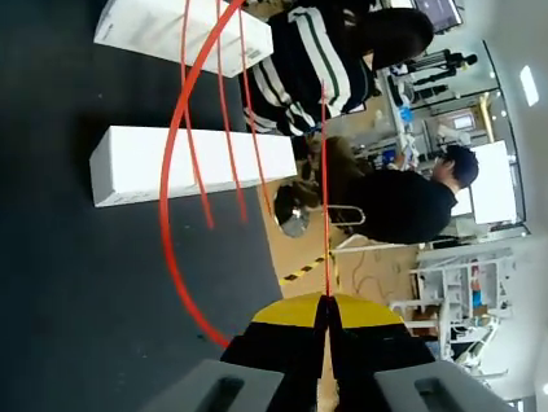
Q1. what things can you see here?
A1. a gripper with black and yellow fingers, red strands, white blocks, a dark table, a couple of people, monitors and lab equipment.

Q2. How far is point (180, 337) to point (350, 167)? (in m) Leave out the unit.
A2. 1.29

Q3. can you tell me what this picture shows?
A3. it's a sideways view from a gripper over a dark table with white blocks and red cable-like strands, with people and equipment in a lab-like room behind.

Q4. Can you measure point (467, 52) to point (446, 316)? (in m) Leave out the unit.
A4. 5.31

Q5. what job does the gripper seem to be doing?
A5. handling red cables or strings around white blocks

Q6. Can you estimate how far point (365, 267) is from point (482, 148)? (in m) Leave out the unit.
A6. 1.62

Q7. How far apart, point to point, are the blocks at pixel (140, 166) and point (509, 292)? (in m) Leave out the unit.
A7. 5.03

